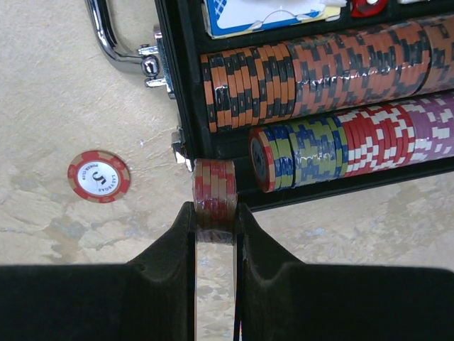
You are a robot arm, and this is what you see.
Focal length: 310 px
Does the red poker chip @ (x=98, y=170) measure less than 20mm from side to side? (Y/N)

N

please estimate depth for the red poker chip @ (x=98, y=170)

Roughly 203mm.

